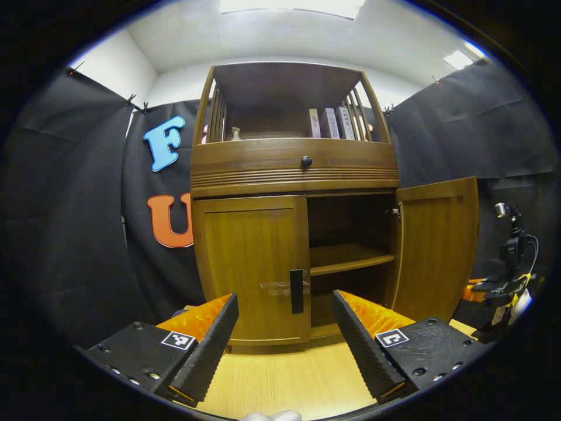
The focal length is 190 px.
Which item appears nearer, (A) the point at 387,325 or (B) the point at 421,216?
(A) the point at 387,325

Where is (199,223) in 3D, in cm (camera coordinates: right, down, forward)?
(-18.1, 3.3, 38.9)

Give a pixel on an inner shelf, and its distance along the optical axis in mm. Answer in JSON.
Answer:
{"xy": [348, 257], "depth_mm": 502}

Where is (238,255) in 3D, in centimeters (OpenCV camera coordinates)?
(-9.5, 11.4, 40.3)

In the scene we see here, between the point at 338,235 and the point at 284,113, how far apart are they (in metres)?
0.680

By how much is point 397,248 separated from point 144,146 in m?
1.245

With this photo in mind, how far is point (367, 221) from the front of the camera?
0.611 m

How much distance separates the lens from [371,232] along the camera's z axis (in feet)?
1.907

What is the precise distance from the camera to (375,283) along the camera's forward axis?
543mm

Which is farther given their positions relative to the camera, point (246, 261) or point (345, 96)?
point (345, 96)

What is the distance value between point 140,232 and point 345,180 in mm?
966

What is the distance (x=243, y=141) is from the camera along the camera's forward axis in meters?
0.409

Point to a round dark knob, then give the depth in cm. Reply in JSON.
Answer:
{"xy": [306, 161], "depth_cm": 39.9}

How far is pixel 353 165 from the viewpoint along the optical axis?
42.2 cm

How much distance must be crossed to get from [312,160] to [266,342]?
1.902 feet

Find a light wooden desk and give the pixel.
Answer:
(278, 380)

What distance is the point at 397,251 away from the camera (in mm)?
432

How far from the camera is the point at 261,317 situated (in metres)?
0.412

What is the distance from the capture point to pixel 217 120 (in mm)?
583

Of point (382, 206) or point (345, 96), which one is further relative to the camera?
point (345, 96)
